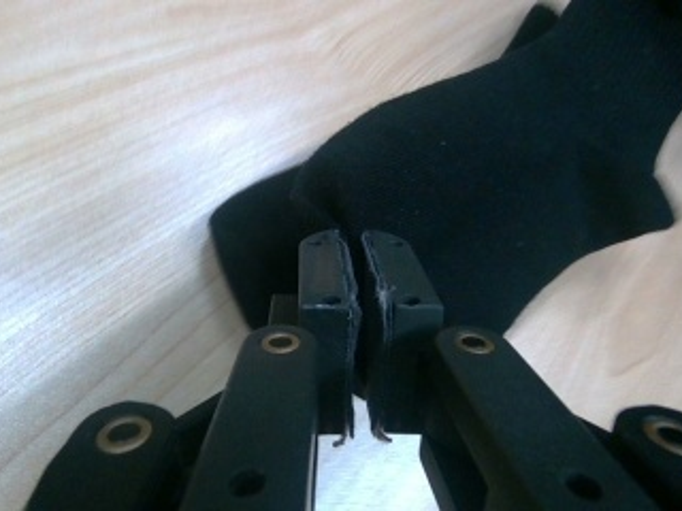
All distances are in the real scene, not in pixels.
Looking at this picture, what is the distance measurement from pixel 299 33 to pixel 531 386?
187mm

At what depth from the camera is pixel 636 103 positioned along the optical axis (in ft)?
0.70

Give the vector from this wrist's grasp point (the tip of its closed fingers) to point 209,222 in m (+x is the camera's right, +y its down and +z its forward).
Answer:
(-0.045, -0.018, 0.036)

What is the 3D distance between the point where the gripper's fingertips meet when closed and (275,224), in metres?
0.05

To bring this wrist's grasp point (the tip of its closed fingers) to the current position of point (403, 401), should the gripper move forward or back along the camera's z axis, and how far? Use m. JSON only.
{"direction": "back", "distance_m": 0.031}

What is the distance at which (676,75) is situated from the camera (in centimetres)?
21.8

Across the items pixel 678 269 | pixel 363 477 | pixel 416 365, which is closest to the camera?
pixel 416 365

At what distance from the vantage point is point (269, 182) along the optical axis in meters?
0.17

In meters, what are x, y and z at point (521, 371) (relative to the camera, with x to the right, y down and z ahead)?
(0.026, 0.017, 0.069)

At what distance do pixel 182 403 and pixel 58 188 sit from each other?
0.08 metres

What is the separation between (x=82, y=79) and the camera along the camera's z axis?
15.6cm

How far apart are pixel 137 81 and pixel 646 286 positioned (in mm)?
232

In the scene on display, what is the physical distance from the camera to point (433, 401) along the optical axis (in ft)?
0.26

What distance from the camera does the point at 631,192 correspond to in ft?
0.69

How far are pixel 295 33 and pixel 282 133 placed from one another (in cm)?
5.7

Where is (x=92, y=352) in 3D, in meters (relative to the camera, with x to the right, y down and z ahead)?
(-0.069, 0.027, 0.123)

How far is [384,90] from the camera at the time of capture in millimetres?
208

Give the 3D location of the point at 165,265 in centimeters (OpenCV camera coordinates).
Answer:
(-5.5, 0.3, 14.1)

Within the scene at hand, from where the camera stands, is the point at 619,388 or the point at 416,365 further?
the point at 619,388

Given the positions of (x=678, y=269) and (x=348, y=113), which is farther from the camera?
(x=678, y=269)

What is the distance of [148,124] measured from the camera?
15.8cm

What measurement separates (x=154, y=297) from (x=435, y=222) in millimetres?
97

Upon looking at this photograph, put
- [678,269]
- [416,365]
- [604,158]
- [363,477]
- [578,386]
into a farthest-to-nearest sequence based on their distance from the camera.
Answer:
[678,269] → [604,158] → [578,386] → [363,477] → [416,365]

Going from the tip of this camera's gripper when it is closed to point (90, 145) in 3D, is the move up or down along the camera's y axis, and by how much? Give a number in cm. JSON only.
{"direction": "up", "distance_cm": 4.4}

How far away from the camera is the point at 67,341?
4.80 inches

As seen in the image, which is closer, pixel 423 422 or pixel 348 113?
pixel 423 422

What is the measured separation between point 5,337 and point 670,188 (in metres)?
0.30
